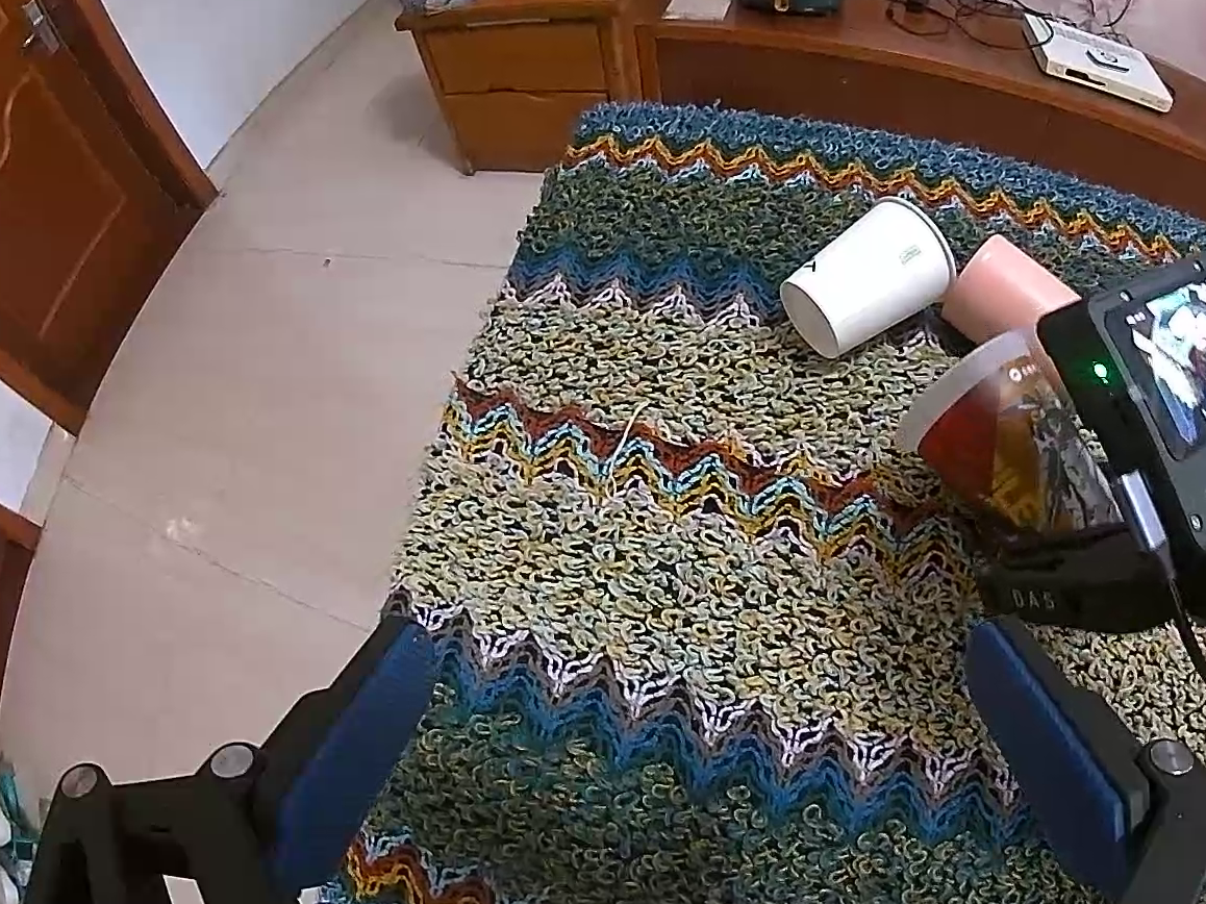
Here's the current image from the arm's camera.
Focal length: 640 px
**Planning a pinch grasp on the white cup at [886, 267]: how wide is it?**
About 6 centimeters.

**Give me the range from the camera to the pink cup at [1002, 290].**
About 33 centimeters.

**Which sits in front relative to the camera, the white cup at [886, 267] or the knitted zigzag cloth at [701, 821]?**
The knitted zigzag cloth.

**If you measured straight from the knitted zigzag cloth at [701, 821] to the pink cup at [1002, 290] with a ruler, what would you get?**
About 32 centimeters.

